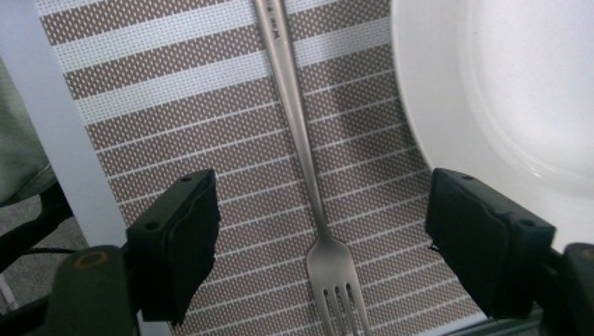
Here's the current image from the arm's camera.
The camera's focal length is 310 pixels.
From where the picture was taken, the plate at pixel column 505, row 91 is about 14.3 cm away.
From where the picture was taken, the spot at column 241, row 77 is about 13.4 cm away.
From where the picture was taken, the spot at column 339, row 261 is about 15.2 cm away.
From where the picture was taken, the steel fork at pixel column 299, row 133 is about 13.8 cm away.
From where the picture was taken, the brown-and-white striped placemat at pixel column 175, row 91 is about 13.2 cm away.
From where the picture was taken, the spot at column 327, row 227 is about 14.9 cm away.
